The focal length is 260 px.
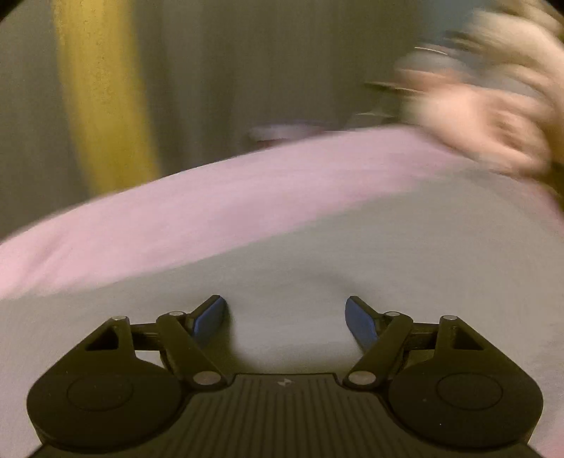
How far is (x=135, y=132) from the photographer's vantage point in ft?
2.806

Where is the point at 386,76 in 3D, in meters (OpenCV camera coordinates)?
(0.535, -0.879, 1.147)

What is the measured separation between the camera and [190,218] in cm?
25.7

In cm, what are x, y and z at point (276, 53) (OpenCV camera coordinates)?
(-4.3, -81.1, 93.6)

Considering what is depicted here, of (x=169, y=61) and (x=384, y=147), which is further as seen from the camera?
(x=169, y=61)

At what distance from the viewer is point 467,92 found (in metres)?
0.310

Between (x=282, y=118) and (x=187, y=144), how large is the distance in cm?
44.7

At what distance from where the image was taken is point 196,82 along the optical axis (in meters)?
0.879

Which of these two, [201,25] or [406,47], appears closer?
[201,25]

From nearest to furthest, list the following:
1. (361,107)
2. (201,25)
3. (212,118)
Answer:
(201,25)
(212,118)
(361,107)

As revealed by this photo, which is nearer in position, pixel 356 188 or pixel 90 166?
pixel 356 188

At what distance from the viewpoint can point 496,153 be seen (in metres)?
0.269

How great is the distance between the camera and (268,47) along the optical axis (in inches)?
35.70

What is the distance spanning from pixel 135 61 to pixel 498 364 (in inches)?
44.26

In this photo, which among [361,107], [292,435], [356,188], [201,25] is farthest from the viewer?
[361,107]

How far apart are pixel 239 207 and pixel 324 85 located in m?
1.106

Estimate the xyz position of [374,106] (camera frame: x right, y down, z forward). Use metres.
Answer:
(0.448, -0.686, 1.179)

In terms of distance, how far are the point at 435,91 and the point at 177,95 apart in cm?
92.4

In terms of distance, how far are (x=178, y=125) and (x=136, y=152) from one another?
0.206 meters

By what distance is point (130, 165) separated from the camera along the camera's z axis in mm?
918

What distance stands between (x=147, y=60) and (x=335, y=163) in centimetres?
92.5

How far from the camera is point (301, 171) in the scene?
0.326 meters

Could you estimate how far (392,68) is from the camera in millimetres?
1130
